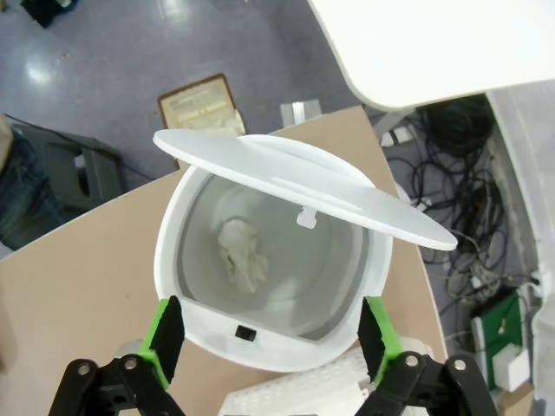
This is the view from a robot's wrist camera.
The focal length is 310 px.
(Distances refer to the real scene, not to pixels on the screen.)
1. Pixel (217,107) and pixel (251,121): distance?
About 18.1cm.
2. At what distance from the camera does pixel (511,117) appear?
About 104.5cm.
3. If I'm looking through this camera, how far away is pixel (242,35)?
About 122.3cm.
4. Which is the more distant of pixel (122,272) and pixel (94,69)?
Pixel (94,69).
